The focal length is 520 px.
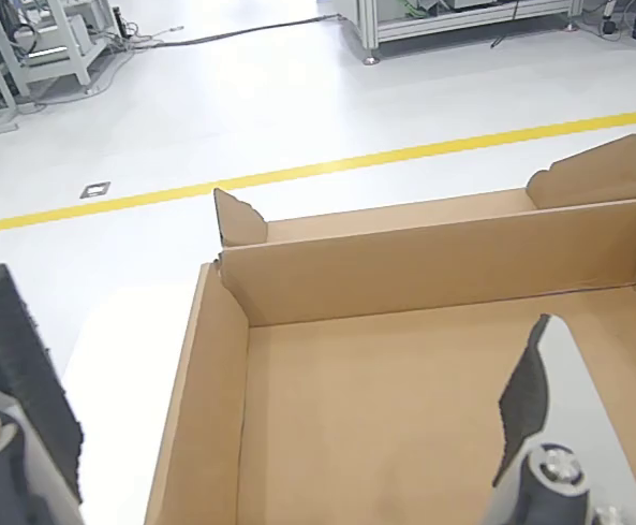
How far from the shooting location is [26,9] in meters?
3.333

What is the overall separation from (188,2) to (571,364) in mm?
5117

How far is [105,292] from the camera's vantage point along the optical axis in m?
1.684

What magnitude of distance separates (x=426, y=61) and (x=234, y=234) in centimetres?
273.4

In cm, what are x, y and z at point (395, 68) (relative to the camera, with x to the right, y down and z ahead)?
(41.2, -104.1, 284.7)

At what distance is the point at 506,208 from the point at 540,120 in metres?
1.834

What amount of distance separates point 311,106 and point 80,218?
4.076 feet

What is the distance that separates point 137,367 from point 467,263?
26.1cm

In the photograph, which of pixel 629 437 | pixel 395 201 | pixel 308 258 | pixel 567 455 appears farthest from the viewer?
pixel 395 201

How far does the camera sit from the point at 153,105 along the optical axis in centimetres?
295.3

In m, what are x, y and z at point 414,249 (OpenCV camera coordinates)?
(0.069, -0.009, 0.377)

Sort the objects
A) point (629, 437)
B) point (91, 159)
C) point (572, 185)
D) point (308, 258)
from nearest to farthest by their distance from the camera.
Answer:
point (629, 437) → point (308, 258) → point (572, 185) → point (91, 159)

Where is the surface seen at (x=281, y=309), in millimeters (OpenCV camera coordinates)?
(-28, 36, 394)

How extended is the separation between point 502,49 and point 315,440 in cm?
297.3

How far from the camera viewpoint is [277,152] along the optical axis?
228.7 cm

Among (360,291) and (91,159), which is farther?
(91,159)

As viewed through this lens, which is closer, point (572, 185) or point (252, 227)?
point (252, 227)

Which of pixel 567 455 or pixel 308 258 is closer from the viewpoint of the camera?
pixel 567 455

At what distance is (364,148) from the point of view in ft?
7.246

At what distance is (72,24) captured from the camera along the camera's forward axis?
3325mm

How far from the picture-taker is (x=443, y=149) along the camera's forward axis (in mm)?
2110

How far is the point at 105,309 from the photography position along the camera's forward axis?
1.444 ft

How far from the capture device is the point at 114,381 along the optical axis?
1.239 ft
